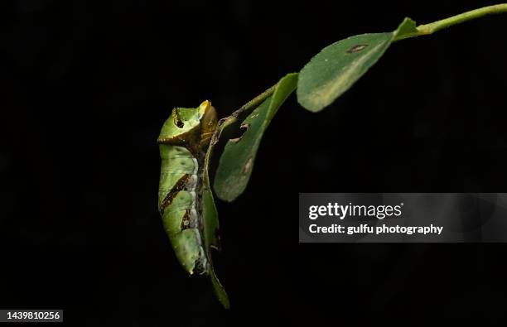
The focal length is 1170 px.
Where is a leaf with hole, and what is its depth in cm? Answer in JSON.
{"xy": [248, 142], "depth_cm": 25.4}
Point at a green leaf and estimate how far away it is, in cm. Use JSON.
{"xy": [212, 230], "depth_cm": 27.0}
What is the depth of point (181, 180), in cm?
30.5
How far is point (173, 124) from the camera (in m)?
0.31
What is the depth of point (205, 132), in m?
0.30
